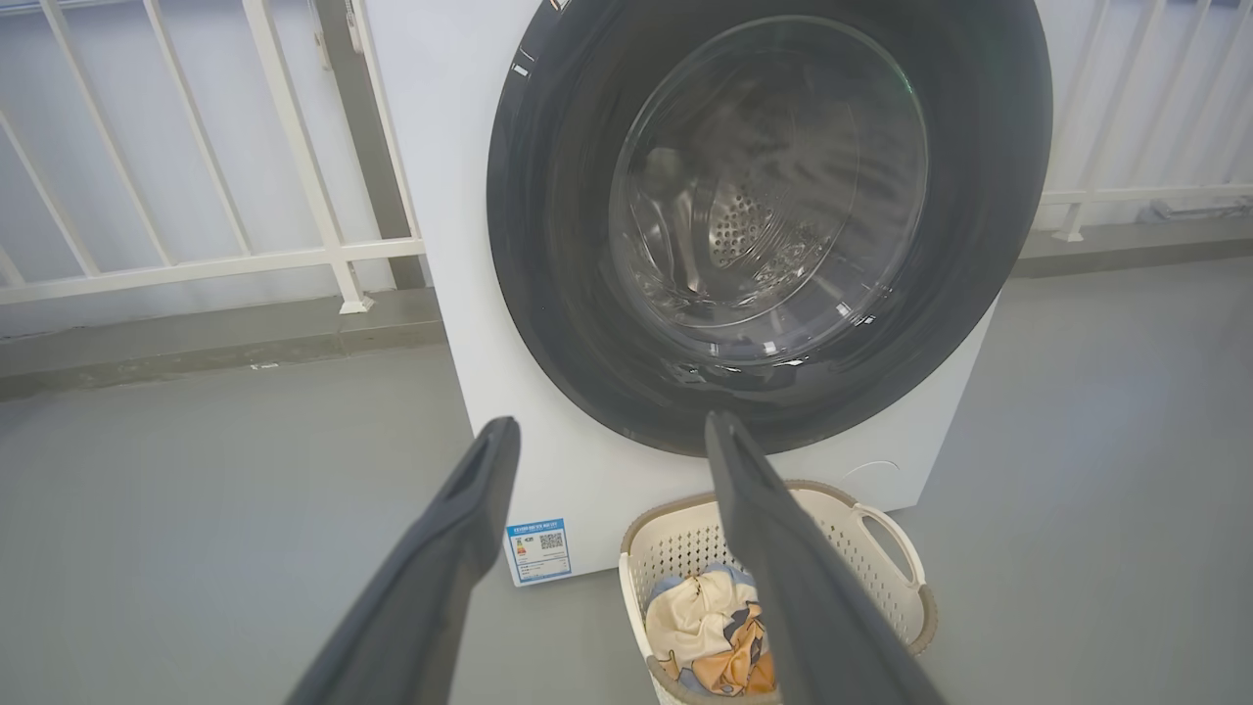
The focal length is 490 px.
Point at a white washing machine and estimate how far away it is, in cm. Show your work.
Position in the image: (728, 177)
Edge pixels: (438, 295), (1044, 168)
Span in the image = √((1044 - 438)² + (295 - 168)²) = 619 px
True span ≈ 52.4 cm
Depth = focal length × true span / span in the image = 490 × 52.4 / 619 = 41.5 cm
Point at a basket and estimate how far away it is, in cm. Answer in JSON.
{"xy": [672, 544], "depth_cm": 57.2}
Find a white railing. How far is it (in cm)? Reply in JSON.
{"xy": [337, 253], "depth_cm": 105.0}
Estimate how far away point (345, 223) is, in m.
1.063
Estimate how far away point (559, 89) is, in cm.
32.8
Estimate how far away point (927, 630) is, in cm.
42.2
